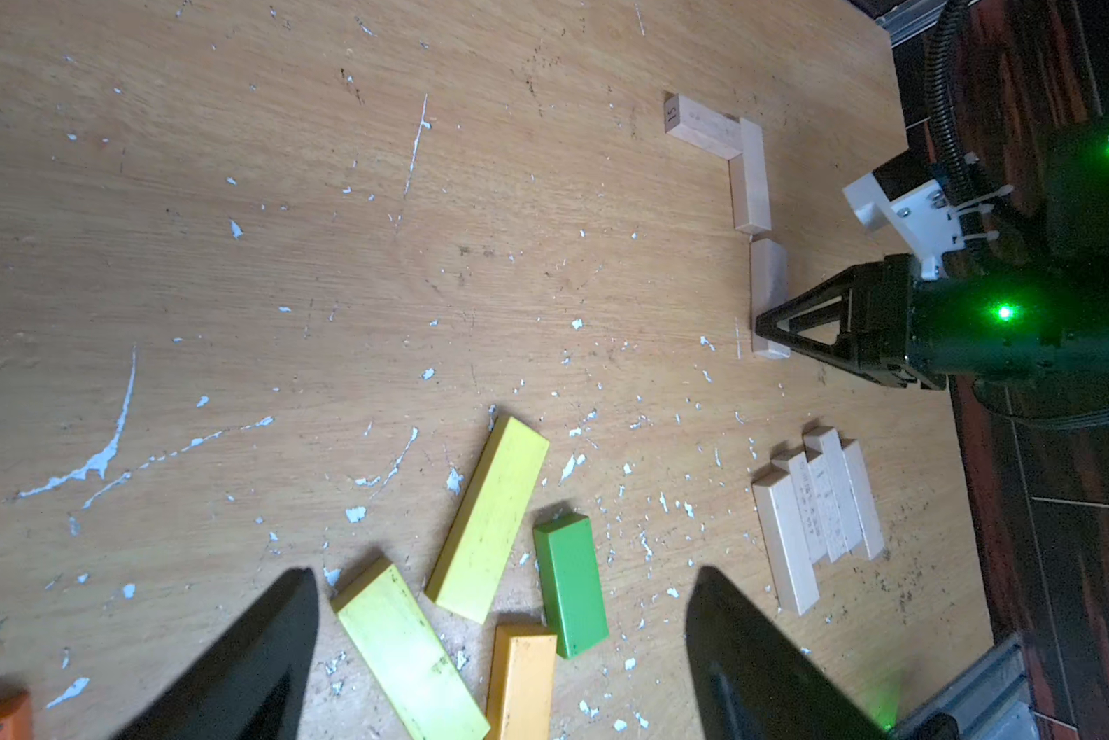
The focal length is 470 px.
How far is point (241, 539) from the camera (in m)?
0.193
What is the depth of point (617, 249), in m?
0.323
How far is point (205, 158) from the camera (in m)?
0.206
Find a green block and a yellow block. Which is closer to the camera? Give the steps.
Green block: pixel (567, 552), depth ≈ 25.2 cm
Yellow block: pixel (473, 557), depth ≈ 22.7 cm
Comparison: 22.7 < 25.2
Closer to the camera: yellow block
